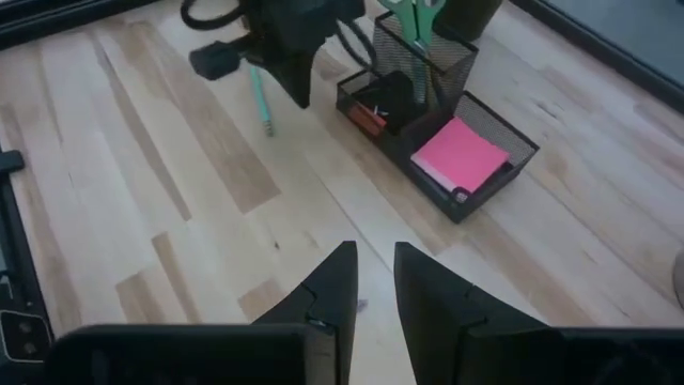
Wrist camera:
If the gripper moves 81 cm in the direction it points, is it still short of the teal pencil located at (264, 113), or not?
No.
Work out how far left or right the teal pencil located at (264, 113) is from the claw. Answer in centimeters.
10.8 cm to the left.
